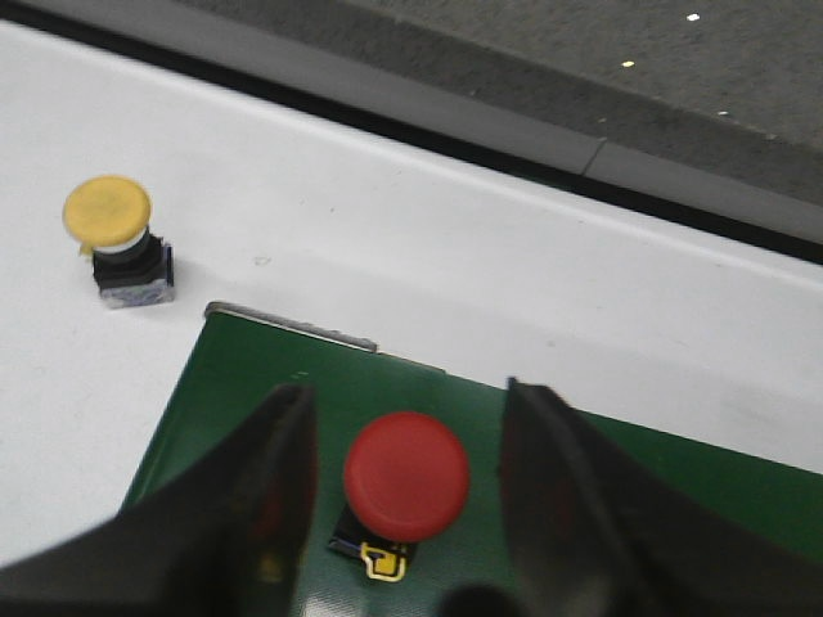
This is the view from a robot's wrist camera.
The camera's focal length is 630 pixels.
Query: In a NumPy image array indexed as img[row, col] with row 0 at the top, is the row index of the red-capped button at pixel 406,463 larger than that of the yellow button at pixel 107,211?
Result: yes
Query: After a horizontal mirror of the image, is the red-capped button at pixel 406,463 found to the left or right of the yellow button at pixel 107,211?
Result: left
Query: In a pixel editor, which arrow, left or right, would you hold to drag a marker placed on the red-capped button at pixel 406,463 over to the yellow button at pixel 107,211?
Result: left
